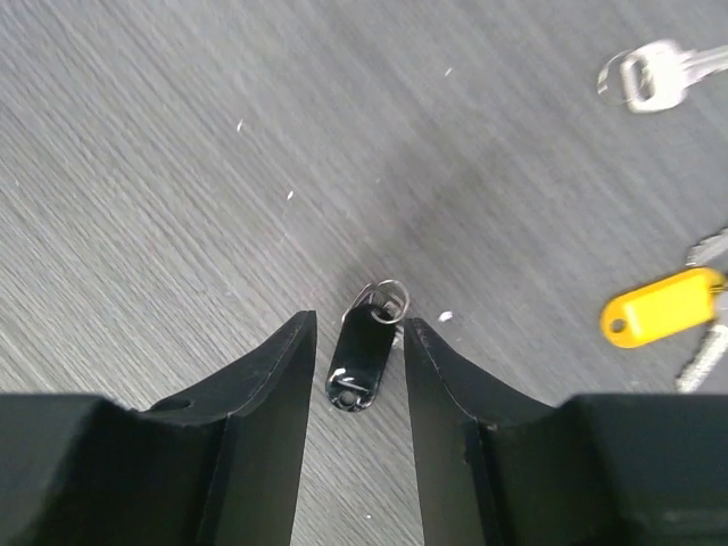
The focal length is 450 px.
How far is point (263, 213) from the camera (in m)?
0.183
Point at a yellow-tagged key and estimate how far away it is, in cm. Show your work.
Location: (673, 304)
Endpoints: (655, 282), (674, 332)
Size in the image = √((674 - 655)² + (332 - 282)²) = 53 px
True size ≈ 2.1 cm
Depth = focal length · true size / size in the image = 450 · 2.1 / 53 = 17.8 cm
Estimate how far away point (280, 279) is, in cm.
18.6
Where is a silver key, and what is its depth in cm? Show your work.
Location: (655, 88)
Endpoints: (670, 40), (682, 101)
Size in the image = √((682 - 670)² + (101 - 40)²) = 62 px
True size ≈ 2.2 cm
Depth = focal length · true size / size in the image = 450 · 2.2 / 62 = 16.0 cm
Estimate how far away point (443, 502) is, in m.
0.077
